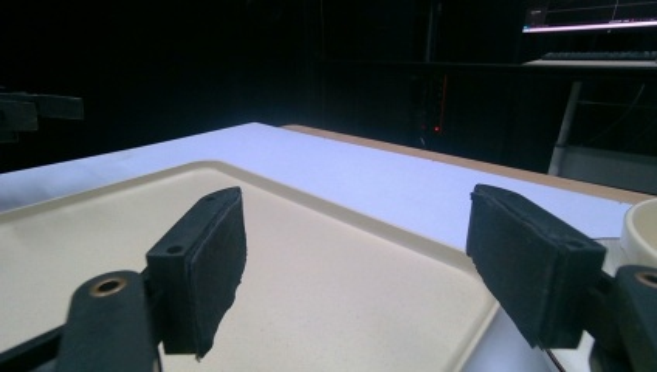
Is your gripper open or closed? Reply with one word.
Open
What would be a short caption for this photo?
Gripper above a cream tray
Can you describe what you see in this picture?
Two dark gripper fingers are held apart over an empty cream tray on a white table, with part of a pale cup-like object at the right and a lit screen in the dark background.
How much is the distance from pixel <547, 196> to pixel <536, 104> in cm? Roughly is fine.
139cm.
In three-dimensional space, how far apart are the lit screen located at <589, 16> and pixel <457, 332> in cm? Roughly is fine.
158cm.
Give me the depth of the lit screen located at <589, 16>. Give it in cm. Roughly is fine.
125cm.
